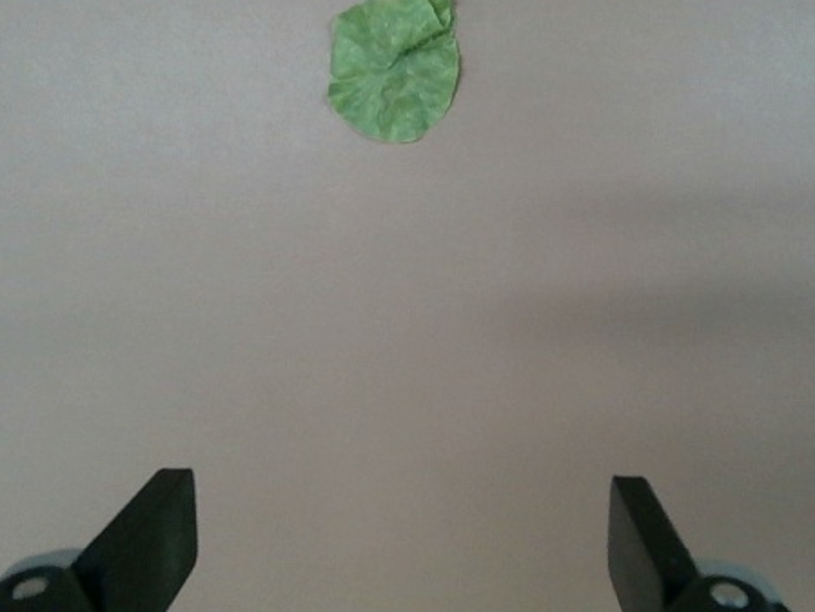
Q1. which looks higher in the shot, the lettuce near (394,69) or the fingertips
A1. the lettuce near (394,69)

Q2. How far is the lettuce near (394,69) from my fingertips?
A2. 44.6 centimeters

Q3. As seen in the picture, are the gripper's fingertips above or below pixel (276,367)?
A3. below

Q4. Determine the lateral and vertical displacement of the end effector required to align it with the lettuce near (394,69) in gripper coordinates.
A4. 3.3 centimeters to the left and 16.5 centimeters up

